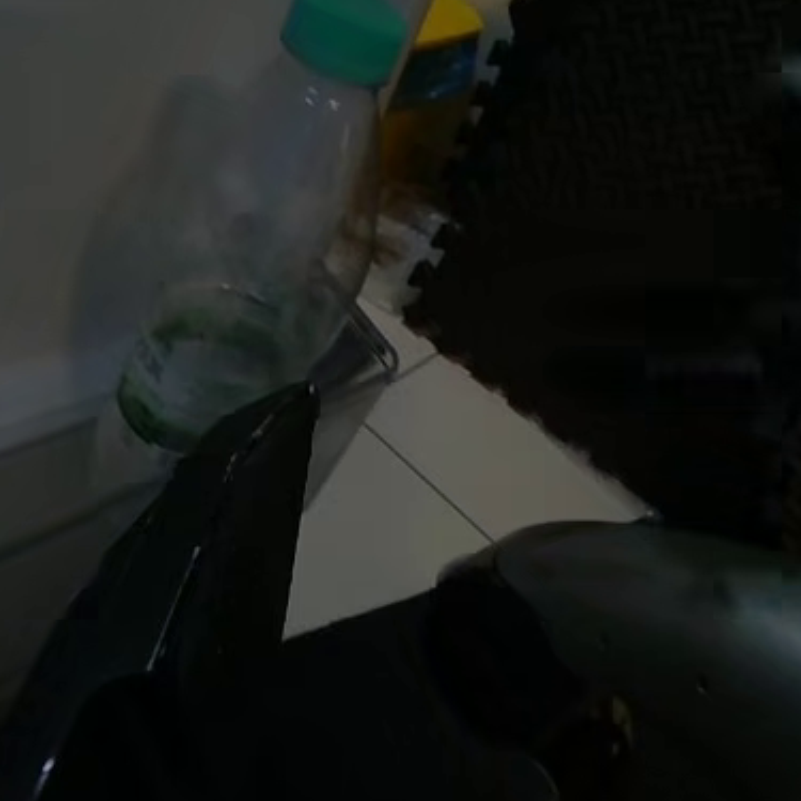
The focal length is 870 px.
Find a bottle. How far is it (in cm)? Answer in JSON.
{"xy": [268, 259], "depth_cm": 28.6}
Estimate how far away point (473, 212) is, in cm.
98.3
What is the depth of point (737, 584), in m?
0.357
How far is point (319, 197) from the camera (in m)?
0.274
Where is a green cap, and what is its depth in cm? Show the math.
Location: (344, 33)
Edge pixels: (289, 11), (399, 52)
Span in the image = √((399 - 289)² + (52 - 11)²) = 117 px
True span ≈ 3.2 cm
Depth = focal length × true span / span in the image = 870 × 3.2 / 117 = 23.8 cm
